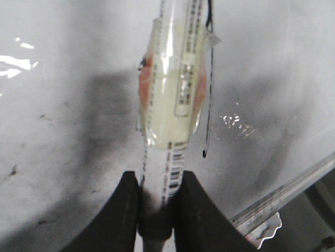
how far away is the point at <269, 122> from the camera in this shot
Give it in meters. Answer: 0.245 meters
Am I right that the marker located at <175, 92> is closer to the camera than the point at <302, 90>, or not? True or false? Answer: true
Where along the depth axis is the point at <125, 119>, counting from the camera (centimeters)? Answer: 13.8 centimeters
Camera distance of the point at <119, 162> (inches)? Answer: 5.6 inches
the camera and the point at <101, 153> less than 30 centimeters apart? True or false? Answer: true
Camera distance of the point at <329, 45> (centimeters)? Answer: 30.5 centimeters
